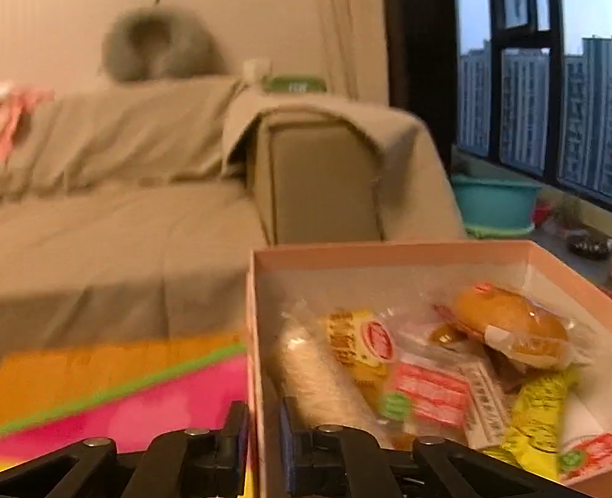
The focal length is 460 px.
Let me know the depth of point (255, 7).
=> 52.0 in.
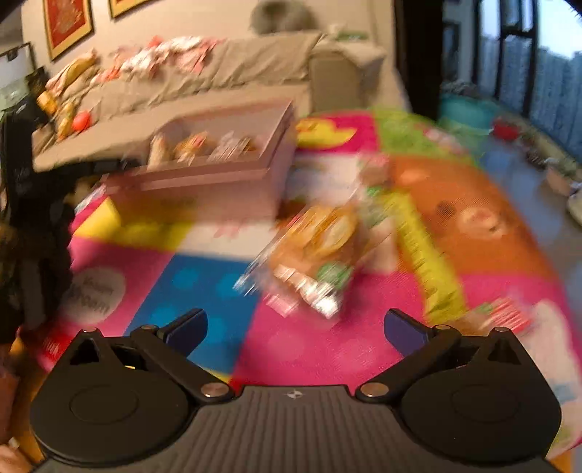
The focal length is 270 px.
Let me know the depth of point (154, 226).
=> 10.7 in.
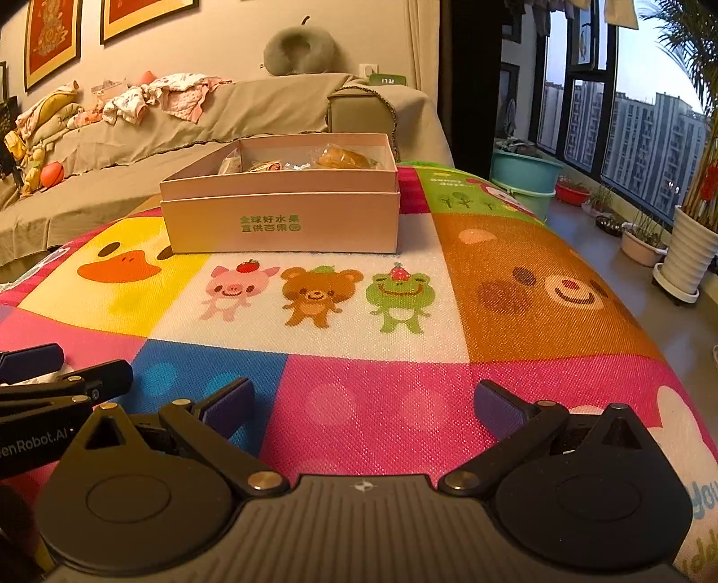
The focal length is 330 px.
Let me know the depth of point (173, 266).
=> 9.9 in.
